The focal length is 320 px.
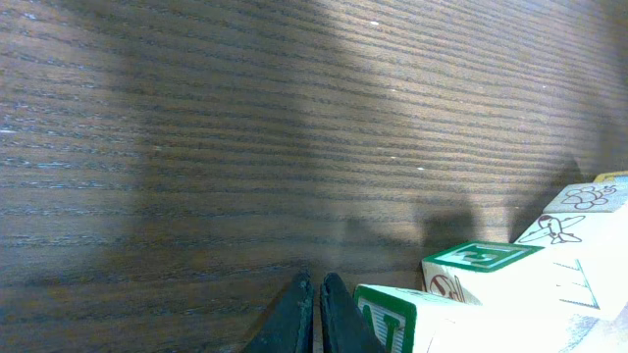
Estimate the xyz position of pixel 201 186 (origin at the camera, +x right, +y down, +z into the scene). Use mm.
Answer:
(-32, 3, 88)

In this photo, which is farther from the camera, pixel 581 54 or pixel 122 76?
pixel 581 54

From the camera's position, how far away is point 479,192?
0.444 feet

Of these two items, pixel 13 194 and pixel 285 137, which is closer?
pixel 13 194

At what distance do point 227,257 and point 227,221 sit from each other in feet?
0.033

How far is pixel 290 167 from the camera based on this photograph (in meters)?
0.100

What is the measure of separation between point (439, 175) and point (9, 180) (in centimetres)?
13.0

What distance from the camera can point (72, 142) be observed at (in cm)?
7.7

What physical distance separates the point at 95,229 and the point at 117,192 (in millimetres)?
10

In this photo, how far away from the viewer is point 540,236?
0.136 meters

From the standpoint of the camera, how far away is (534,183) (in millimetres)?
153

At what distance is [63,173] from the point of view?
0.075 m

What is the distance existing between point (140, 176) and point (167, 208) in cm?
1.0

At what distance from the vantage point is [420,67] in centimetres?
12.8

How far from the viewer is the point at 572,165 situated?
0.551ft

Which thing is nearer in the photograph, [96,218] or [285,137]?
[96,218]

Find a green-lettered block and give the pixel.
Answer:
[393,322]

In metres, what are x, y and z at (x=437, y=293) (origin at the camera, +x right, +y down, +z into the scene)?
(0.042, 0.041, 0.111)
